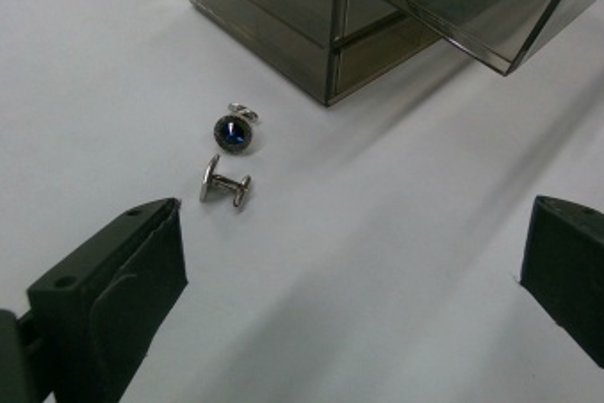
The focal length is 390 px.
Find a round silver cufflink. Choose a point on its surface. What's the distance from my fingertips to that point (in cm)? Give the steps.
Where the fingertips would meet: at (348, 214), depth ≈ 11.4 cm
Round silver cufflink: at (232, 131), depth ≈ 18.1 cm
Ahead = object depth - fingertip depth = 18.1 - 11.4 = 6.7 cm
Right of the fingertips ≈ -4.8 cm
Down from the fingertips ≈ -3.5 cm
Distance = sqrt(ahead^2 + right^2 + down^2) = sqrt(6.7^2 + (-4.8)^2 + (-3.5)^2) = 9.0 cm
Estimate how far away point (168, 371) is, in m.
0.13
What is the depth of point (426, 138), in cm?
20.1
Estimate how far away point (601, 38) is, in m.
0.26
